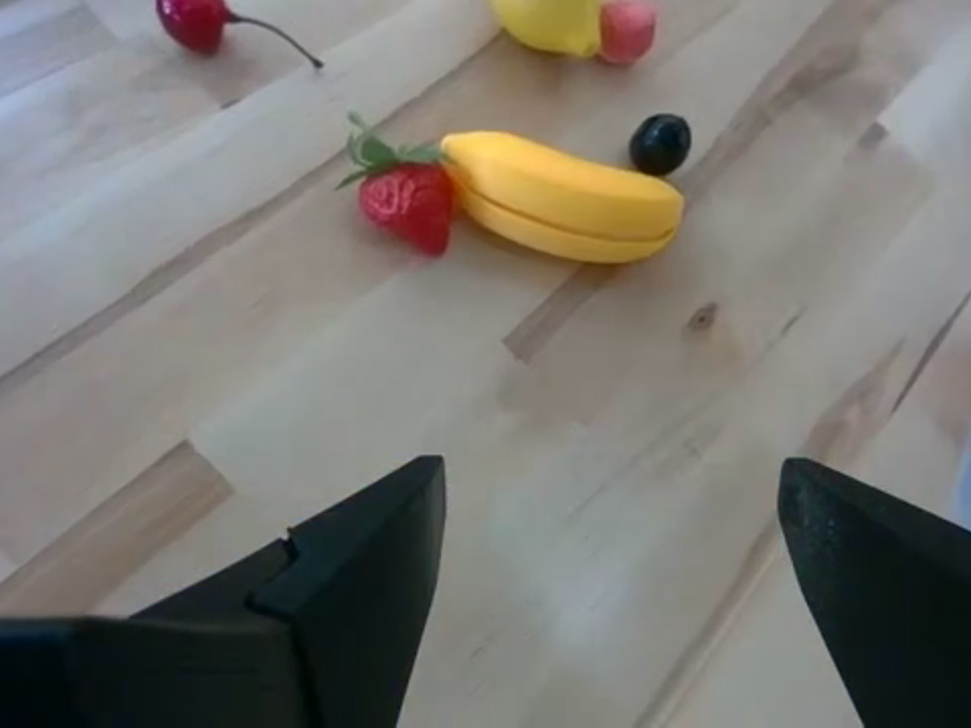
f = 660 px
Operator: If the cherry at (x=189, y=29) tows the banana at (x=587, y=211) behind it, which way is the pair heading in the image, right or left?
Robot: left
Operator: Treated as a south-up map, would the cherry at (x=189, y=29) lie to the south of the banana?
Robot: yes
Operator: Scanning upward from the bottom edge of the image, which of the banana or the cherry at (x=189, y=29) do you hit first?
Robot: the banana
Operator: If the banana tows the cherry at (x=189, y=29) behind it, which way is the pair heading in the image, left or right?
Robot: right
